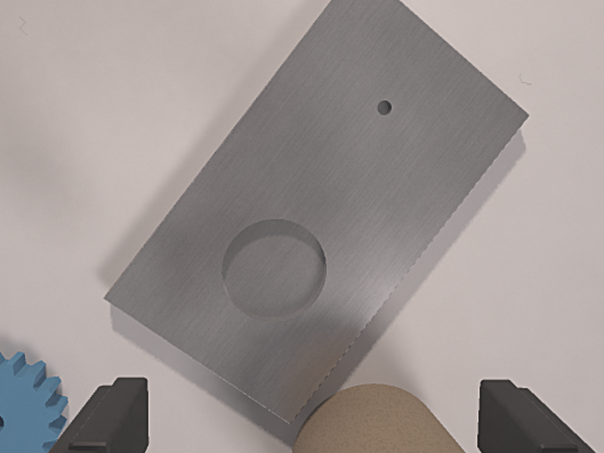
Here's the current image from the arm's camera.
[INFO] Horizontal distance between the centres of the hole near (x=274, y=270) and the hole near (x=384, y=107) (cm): 7.4
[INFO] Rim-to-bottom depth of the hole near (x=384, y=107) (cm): 0.4
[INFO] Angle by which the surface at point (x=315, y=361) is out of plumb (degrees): 90
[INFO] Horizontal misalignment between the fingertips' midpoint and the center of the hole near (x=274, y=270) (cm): 2.3
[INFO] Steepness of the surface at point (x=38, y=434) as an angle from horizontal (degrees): 0
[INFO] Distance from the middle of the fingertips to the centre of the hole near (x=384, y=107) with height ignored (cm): 9.2
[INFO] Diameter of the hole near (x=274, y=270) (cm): 4.0
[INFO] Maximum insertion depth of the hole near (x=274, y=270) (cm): 0.5
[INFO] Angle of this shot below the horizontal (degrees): 77
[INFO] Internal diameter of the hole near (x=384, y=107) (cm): 0.6
